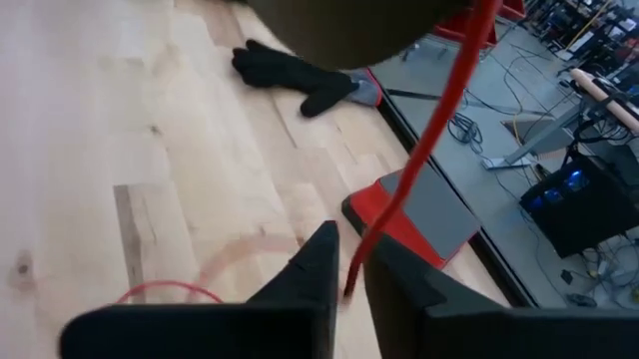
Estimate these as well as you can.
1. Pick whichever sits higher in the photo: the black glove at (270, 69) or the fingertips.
the black glove at (270, 69)
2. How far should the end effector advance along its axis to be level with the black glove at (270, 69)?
12.9 inches
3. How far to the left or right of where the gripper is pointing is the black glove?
2.9 inches to the left
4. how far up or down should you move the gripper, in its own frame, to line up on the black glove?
1.8 inches up
